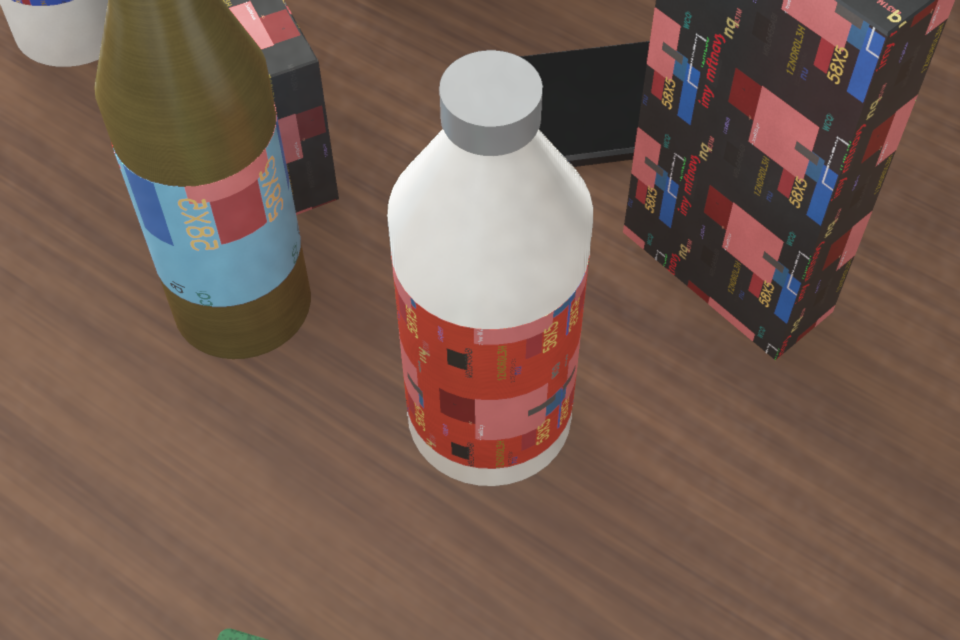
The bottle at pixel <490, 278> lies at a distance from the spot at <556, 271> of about 22 mm.
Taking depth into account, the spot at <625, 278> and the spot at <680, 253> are 28 mm apart.
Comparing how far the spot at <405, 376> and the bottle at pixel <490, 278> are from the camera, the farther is the spot at <405, 376>.
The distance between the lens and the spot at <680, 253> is 570 mm.
